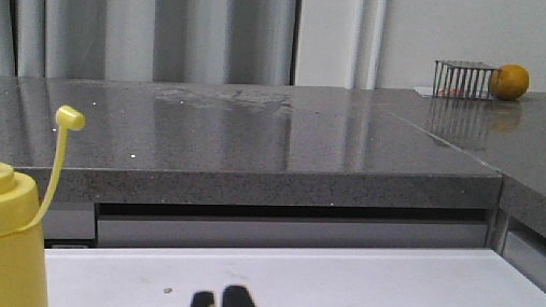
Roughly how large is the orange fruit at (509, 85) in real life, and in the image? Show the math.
Actual size ≈ 6.7 cm
Endpoints: (509, 65), (509, 99)
Size in pixels = 99 - 65 = 34 px
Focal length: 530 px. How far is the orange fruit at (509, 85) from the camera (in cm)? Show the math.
Distance = focal length × actual size / size in pixels = 530 × 6.7 / 34 = 104.4 cm
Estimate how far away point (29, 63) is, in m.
1.104
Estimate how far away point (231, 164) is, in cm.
59.9
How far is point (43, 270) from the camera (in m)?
0.328
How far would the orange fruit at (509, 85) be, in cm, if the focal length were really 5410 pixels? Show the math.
Distance = focal length × actual size / size in pixels = 5410 × 6.7 / 34 = 1066.1 cm
